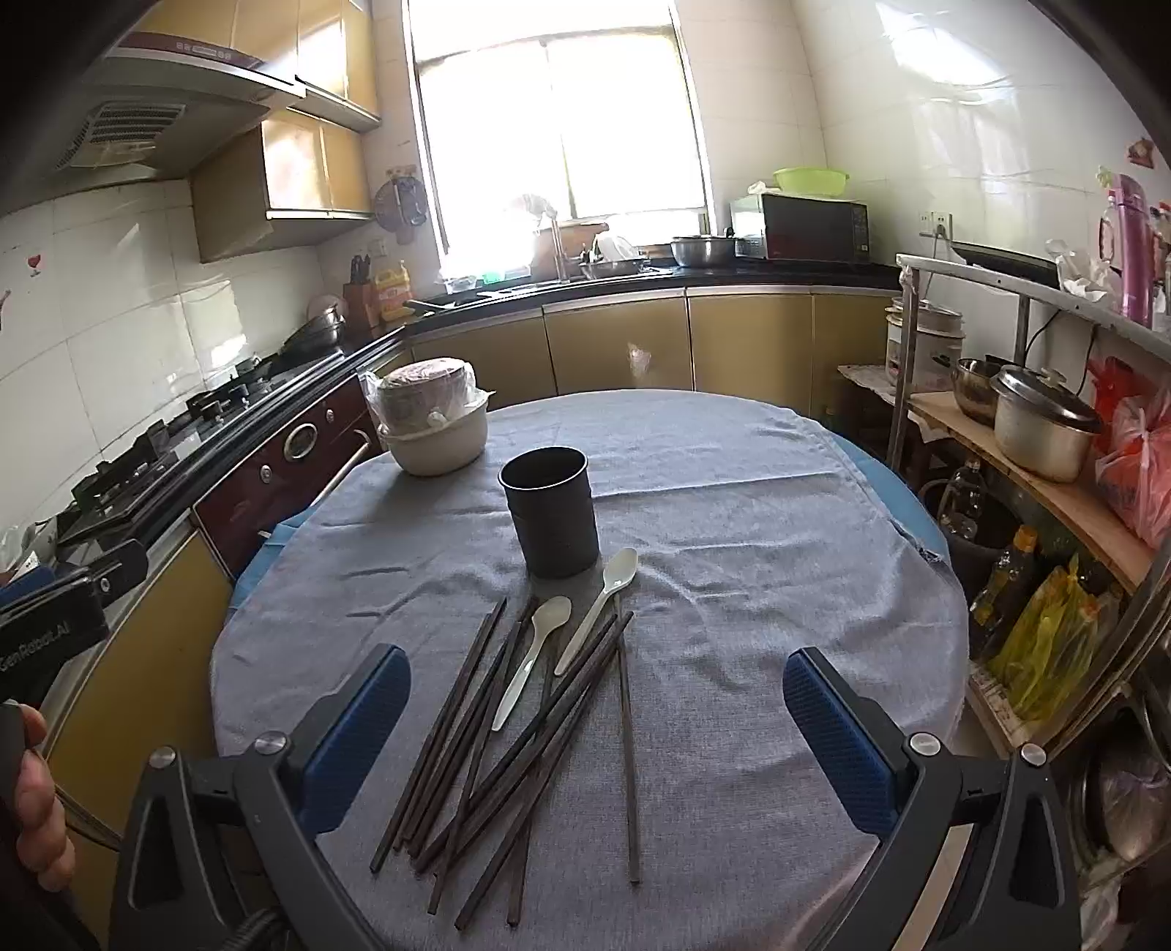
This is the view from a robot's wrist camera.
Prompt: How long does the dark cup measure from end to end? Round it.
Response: approx. 12 cm

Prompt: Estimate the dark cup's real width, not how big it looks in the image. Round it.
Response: approx. 7 cm

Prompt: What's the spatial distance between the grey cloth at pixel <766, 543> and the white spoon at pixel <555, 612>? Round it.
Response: approx. 22 cm

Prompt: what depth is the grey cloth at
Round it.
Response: approx. 42 cm

